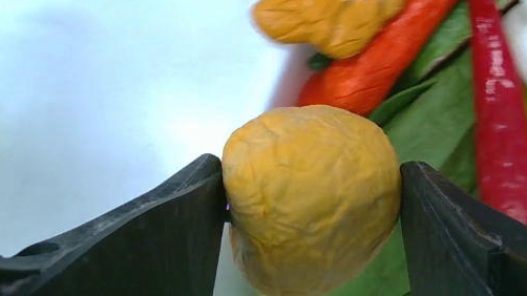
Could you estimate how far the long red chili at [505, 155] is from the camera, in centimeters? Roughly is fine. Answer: 23 centimeters
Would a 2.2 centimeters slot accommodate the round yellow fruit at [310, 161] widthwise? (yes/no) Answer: no
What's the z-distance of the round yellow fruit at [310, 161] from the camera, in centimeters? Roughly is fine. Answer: 12 centimeters
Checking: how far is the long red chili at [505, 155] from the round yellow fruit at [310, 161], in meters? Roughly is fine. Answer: 0.15 meters
